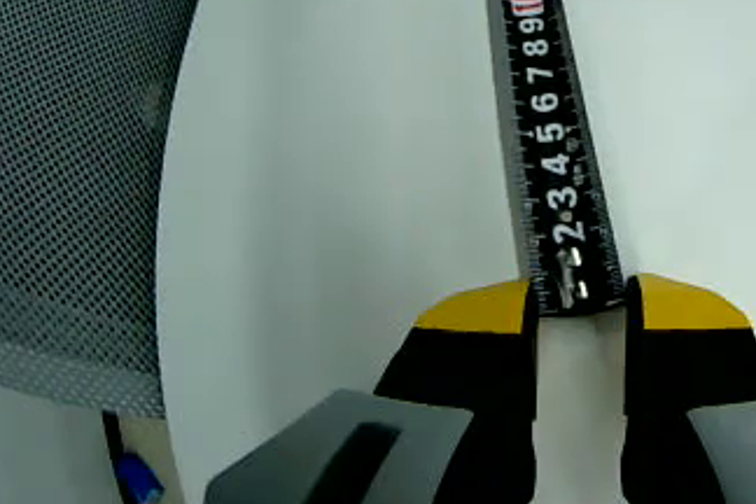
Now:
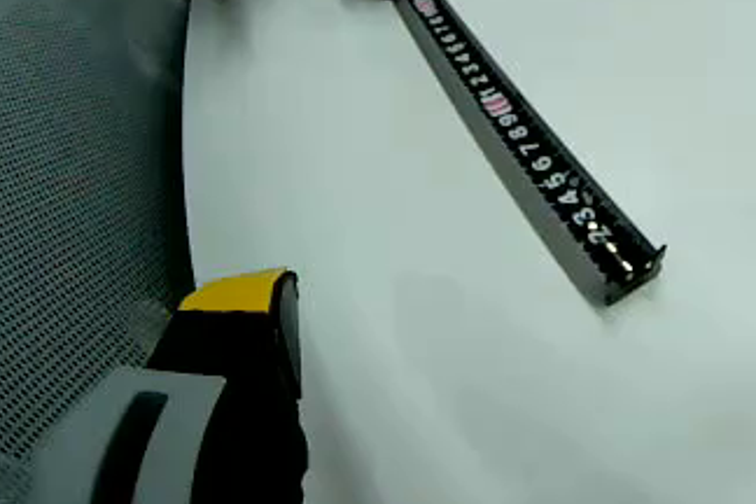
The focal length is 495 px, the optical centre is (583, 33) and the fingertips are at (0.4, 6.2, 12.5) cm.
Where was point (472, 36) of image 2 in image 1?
out of view
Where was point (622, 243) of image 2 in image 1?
[590, 258]
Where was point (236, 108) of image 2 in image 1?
out of view
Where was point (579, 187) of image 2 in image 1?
[574, 156]
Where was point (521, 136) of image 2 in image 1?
[537, 54]
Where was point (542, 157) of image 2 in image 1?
[549, 93]
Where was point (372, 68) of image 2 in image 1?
out of view
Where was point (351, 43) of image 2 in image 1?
out of view
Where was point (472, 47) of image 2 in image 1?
out of view
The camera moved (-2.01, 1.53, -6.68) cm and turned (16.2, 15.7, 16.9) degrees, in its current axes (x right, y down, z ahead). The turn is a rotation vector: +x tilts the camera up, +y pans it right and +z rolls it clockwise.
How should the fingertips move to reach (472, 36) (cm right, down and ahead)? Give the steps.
In image 1: out of view, so can't triangulate
Estimated depth ≈ 25.6 cm
Right of the camera = (x - centre x) × depth / focal length = (472 - 583) × 25.6 / 495 = -5.7 cm
Down from the camera = (y - centre y) × depth / focal length = (36 - 33) × 25.6 / 495 = 0.2 cm
From the fingertips = (right, down, depth) - fingertips = (-5.7, 0.2, 25.6) - (0.4, 6.2, 12.5) = (-6.1, -6.0, 13.1) cm
Between the fingers? no
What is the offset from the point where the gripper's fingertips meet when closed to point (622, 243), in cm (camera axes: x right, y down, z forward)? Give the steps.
In image 1: (590, 258)
Lens distortion: large, but it has little effect on this depth
Corrected for the turn = (590, 258) rotated by (-16.2, -15.7, -16.9) degrees = (545, 469)
Disparity in y = 469 - 243 = 226 px
Pixels from centre = 469 - 33 = 436 px
Depth = (focal length × move down - pixels from centre × move ahead) / disparity = (495 × 1.53 - 436 × (-6.68)) / 226 = (757.35 - (-2912.48)) / 226 = 3669.83 / 226 = 16.2 cm
Right of the camera ≈ 1.4 cm
Down from the camera ≈ 7.3 cm
From the fingertips = (right, down, depth) - fingertips = (1.4, 7.3, 16.2) - (0.4, 6.2, 12.5) = (1.0, 1.1, 3.7) cm
Between the fingers? no
